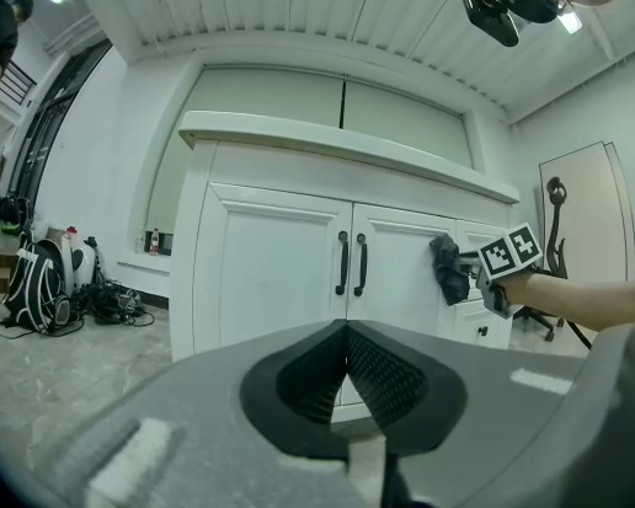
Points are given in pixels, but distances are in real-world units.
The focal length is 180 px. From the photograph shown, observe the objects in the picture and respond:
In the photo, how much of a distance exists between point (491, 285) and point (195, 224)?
538 millimetres

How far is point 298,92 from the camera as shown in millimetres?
1485

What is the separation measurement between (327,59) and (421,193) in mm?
2157

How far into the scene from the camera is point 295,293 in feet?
1.122

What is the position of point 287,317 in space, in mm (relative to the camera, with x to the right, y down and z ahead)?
(-56, 118, 339)

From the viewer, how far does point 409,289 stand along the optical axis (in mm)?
377

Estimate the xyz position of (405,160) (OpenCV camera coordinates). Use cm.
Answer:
(18.6, -19.9, 33.7)

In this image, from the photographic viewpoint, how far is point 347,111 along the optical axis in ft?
5.025

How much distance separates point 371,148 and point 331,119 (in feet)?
5.285

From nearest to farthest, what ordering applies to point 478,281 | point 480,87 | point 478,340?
point 478,281, point 478,340, point 480,87

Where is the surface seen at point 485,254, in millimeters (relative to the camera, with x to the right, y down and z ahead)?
(280, 8, 240)

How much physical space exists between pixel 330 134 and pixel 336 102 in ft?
5.866

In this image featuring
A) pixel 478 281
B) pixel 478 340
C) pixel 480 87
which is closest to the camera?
pixel 478 281

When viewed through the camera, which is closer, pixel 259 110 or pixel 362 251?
pixel 362 251

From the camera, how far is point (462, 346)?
6.8 cm

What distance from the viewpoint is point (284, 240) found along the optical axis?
34.0 cm

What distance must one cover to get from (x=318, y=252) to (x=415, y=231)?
22.6cm

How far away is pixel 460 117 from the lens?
169.4 cm

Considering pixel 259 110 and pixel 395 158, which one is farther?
pixel 259 110

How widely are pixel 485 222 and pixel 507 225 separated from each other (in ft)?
0.470

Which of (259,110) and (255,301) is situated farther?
(259,110)

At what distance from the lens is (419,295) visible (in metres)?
0.381

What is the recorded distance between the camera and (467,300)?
0.402 metres
